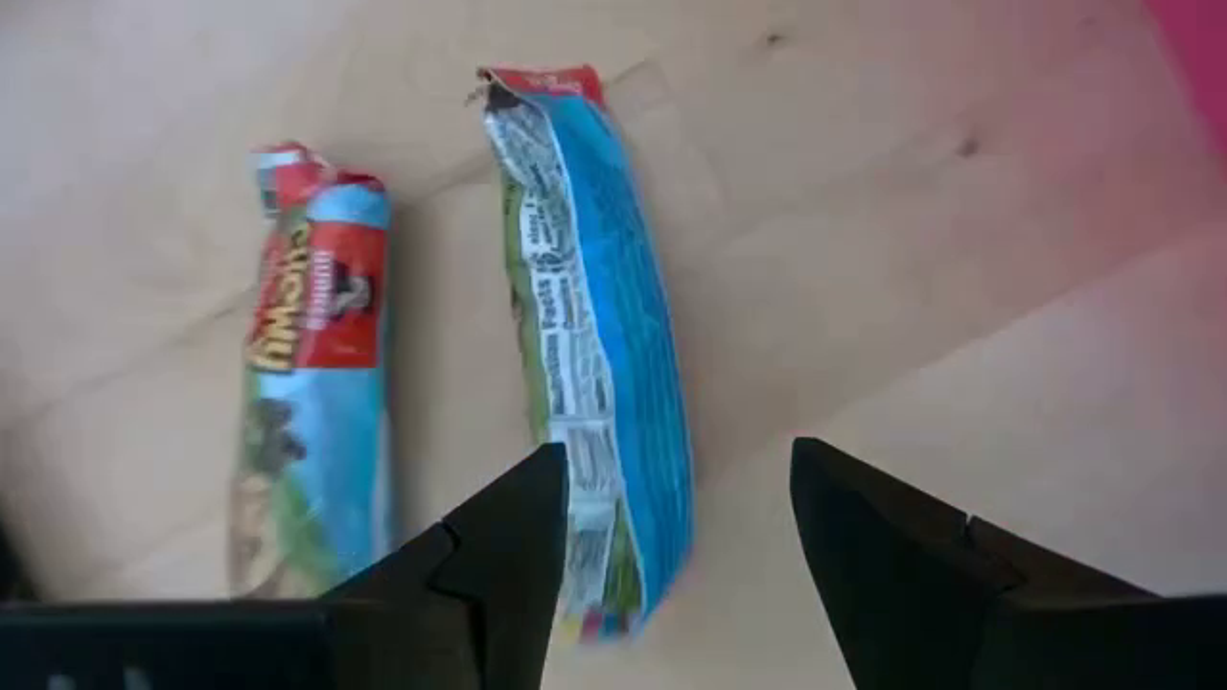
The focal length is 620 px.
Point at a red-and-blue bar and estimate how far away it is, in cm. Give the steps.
Position in the image: (307, 365)
Opposite edges: (246, 369), (384, 369)
Size in pixels = 384 - 246 = 138 px
True size ≈ 2.7 cm
Distance = focal length · true size / size in pixels = 620 · 2.7 / 138 = 12.1 cm
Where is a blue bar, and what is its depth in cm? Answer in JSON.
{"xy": [599, 384], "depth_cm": 12.1}
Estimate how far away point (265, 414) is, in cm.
12.5
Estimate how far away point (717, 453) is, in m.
0.141
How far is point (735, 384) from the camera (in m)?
0.140
